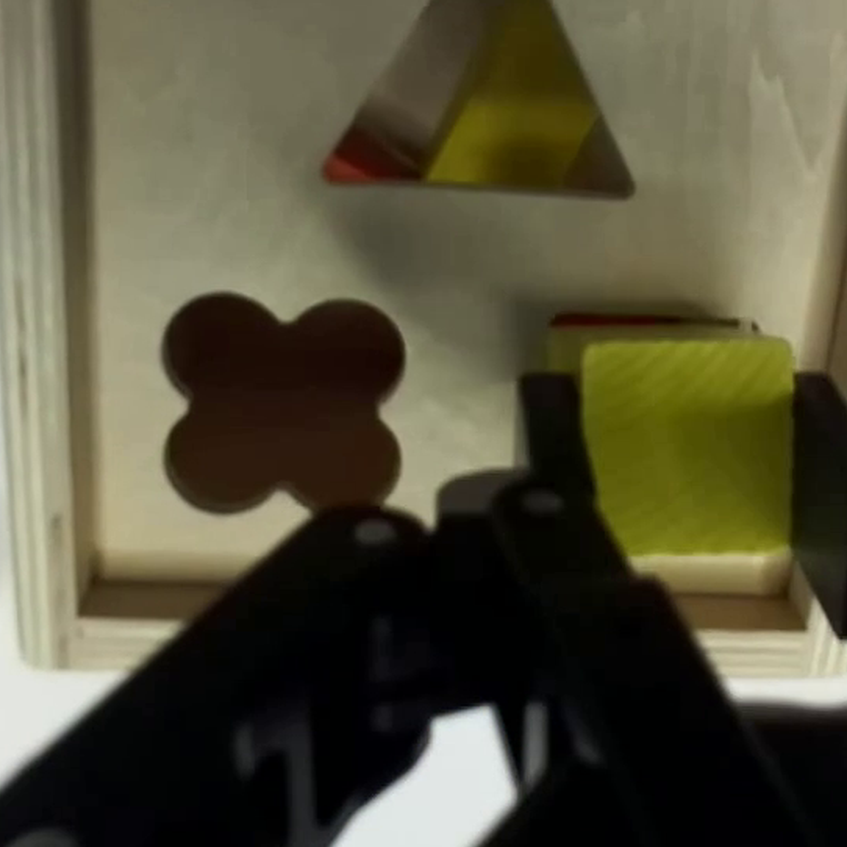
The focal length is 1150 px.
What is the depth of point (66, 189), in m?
0.165
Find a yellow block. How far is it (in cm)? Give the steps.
Pixel: (686, 402)
Opposite edges: (686, 339), (692, 554)
Apparent size = sqrt((692 - 686)**2 + (554 - 339)**2) = 215 px
Physical size ~ 3.0 cm
Depth = focal length * physical size / apparent size = 1150 * 3.0 / 215 = 16.0 cm
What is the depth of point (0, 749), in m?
0.362
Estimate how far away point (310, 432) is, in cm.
18.9
